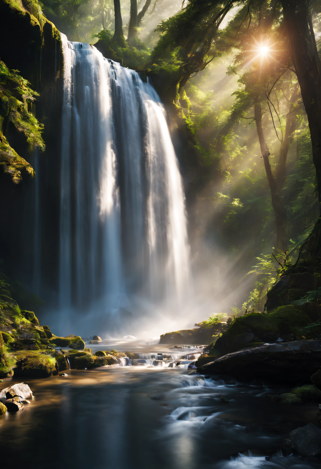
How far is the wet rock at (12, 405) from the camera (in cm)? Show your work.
Edges: (4, 404), (23, 404)
Real size ≈ 31.2 cm
Size in the image = 23 − 4 = 19 px
Focal length ≈ 280 px
Distance = focal length × real size ÷ size in the image = 280 × 31.2 ÷ 19 = 459.8 cm
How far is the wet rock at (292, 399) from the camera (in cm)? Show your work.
Edges: (280, 399), (300, 399)
Real size ≈ 33.5 cm
Size in the image = 300 − 280 = 20 px
Distance = focal length × real size ÷ size in the image = 280 × 33.5 ÷ 20 = 469.0 cm
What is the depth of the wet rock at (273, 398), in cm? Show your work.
Edges: (265, 396), (280, 397)
Real size ≈ 26.1 cm
Size in the image = √((280 − 265)² + (397 − 396)²) = 15 px
Distance = focal length × real size ÷ size in the image = 280 × 26.1 ÷ 15 = 487.2 cm
